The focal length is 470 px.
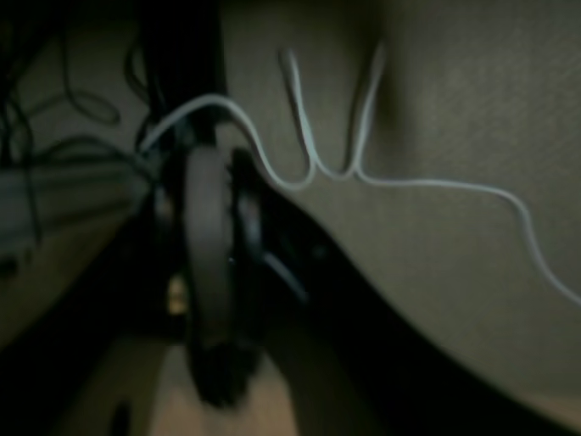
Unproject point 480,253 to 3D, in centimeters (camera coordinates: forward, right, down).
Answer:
(59.8, 22.5, 4.3)

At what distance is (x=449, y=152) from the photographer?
1.932 feet

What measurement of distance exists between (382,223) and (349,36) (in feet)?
0.773

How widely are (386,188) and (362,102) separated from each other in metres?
0.112

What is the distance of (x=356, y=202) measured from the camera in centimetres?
61.2

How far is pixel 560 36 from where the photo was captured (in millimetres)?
550

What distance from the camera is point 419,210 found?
603 mm

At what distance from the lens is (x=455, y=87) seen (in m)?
0.578

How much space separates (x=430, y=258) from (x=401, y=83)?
0.712 ft

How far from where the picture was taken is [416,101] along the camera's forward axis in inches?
23.09

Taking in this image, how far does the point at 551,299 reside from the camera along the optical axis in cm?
59.4

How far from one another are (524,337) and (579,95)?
28.4 centimetres

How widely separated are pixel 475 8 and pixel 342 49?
0.150 m

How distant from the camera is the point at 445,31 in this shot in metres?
0.568

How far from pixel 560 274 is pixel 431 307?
14.6 cm

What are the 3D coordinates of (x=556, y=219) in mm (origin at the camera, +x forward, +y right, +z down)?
(581, 301, 1)

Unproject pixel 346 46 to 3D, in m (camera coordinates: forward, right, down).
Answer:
(0.591, 0.067, -0.213)

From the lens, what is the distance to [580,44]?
549mm
